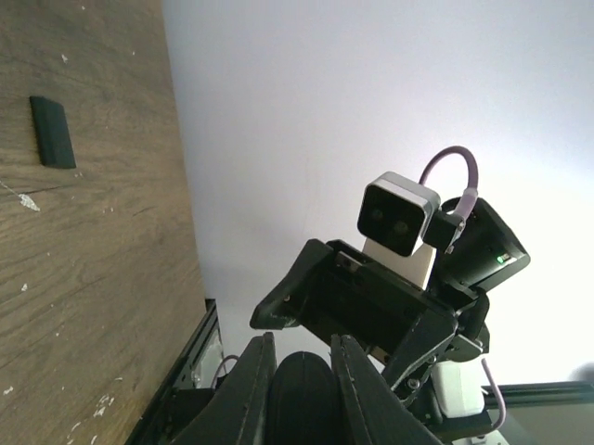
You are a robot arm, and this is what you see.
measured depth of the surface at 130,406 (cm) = 43.8
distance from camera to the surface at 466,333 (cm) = 31.8
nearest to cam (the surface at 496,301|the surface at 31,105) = surface at 31,105
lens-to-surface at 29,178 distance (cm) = 31.0
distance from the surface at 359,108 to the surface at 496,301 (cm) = 53.9
